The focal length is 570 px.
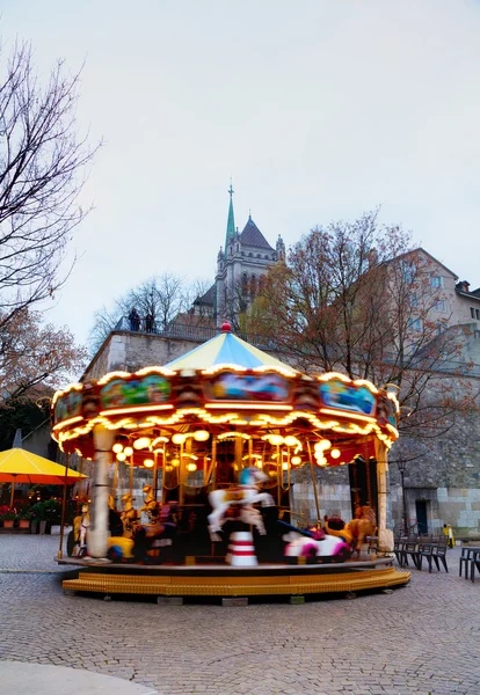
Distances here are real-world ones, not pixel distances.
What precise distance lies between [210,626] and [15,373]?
20659mm

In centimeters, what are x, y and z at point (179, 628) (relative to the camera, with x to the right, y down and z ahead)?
(-75, 344, 694)

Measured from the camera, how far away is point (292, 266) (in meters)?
20.3

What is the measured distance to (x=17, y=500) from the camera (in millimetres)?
29172

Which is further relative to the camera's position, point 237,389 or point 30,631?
point 237,389

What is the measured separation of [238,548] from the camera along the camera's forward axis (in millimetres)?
9594

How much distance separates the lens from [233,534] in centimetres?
988

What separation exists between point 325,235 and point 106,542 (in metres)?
13.4

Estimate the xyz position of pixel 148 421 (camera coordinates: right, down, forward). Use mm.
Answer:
(-1846, 1493, 11484)

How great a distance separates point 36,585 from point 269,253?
236ft

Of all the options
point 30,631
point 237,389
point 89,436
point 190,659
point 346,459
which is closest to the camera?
point 190,659

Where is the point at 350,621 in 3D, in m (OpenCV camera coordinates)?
(1.45, 3.59, 7.41)

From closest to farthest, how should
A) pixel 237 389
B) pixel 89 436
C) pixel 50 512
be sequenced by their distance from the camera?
pixel 237 389
pixel 89 436
pixel 50 512

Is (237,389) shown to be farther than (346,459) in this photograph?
No

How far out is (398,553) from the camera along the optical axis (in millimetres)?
14922

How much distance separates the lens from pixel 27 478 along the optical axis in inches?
819

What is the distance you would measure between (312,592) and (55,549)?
11.1 meters

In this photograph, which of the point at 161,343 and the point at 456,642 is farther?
the point at 161,343

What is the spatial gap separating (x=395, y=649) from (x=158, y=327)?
75.6 ft

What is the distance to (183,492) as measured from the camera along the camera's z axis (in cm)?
1190

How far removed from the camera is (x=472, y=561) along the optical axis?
1180 cm

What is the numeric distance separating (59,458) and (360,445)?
26.5m

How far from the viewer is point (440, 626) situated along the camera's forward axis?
23.3ft
